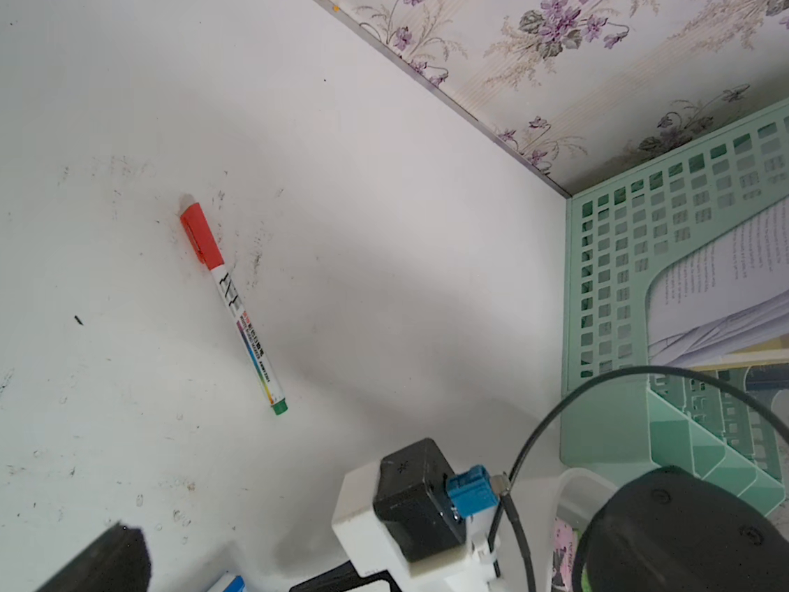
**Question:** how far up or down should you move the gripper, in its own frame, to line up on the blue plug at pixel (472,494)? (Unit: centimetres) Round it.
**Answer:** Go 8 centimetres down.

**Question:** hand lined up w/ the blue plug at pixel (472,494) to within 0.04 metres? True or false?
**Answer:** False

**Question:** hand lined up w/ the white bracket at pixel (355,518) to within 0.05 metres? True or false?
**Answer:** False

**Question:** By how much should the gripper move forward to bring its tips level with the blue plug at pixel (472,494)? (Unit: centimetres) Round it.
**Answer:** That'd be 7 centimetres.

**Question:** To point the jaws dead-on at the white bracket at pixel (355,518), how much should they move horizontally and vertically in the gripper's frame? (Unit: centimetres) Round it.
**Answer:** It's 1 centimetre left and 8 centimetres down.

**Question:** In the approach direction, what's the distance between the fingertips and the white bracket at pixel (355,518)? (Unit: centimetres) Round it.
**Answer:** Close to 7 centimetres.

